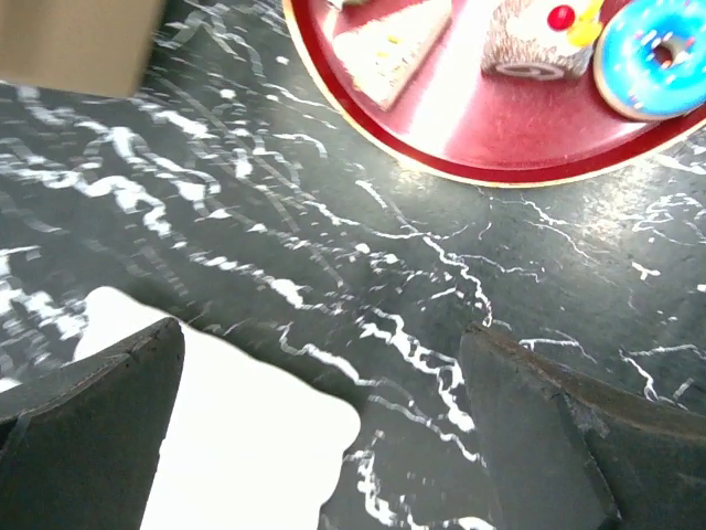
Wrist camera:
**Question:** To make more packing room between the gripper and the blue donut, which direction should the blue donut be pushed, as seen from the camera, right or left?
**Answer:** right

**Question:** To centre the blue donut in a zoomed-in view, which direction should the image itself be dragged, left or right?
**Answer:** left

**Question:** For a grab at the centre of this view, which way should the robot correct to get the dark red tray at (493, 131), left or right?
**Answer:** right

